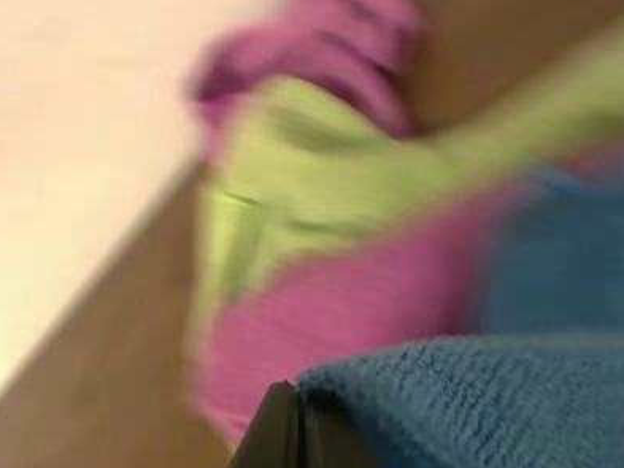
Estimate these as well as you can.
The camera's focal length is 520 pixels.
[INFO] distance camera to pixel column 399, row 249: 18.7 cm.
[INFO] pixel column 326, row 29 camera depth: 30.1 cm.
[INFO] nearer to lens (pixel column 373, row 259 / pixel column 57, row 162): Pixel column 373, row 259.
